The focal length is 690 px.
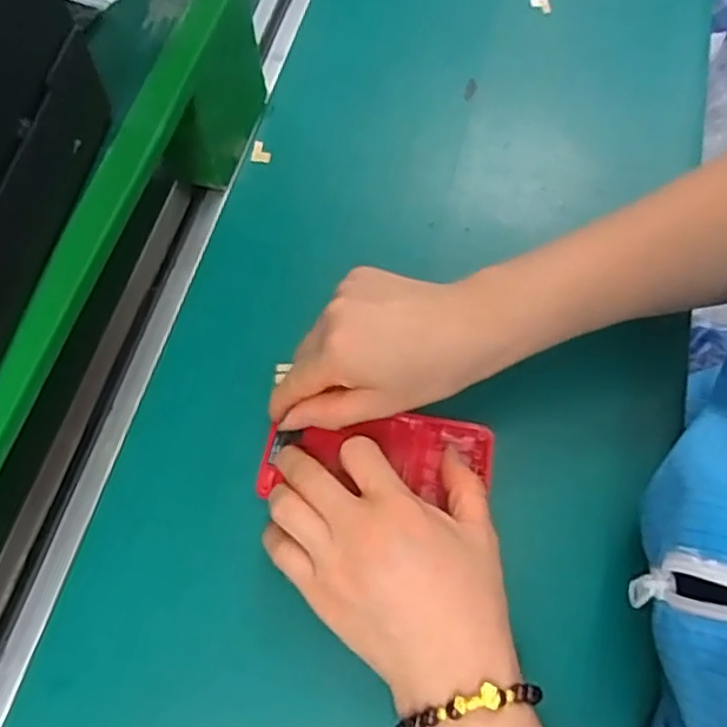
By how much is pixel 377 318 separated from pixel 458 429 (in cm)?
9.0

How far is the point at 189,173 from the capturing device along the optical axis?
45.1 centimetres

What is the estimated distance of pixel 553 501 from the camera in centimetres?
38.8

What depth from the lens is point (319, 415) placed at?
35.9 centimetres

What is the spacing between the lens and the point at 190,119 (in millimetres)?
403

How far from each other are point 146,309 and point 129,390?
54mm

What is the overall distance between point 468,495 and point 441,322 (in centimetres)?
8.7

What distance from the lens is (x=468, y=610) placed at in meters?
0.309

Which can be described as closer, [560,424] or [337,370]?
[337,370]

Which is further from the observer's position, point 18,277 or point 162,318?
point 162,318

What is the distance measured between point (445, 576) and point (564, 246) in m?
0.173

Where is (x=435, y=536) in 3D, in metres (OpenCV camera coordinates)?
(0.032, 0.079, 0.325)

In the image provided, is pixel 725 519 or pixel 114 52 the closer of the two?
pixel 725 519

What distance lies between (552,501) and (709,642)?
135 mm

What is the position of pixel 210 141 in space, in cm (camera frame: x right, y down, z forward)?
(-9.8, -14.1, 43.1)

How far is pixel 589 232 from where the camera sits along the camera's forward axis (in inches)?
14.05

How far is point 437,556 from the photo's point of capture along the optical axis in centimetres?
32.1

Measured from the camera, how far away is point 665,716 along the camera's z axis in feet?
1.061

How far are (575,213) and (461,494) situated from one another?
756 mm

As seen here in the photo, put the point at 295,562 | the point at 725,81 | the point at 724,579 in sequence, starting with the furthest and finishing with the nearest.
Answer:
the point at 725,81 → the point at 295,562 → the point at 724,579

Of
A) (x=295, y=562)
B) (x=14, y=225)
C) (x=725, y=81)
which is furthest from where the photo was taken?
(x=725, y=81)

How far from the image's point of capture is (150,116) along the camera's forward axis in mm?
357

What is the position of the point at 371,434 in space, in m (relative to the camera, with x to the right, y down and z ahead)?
(0.004, 0.039, 0.391)
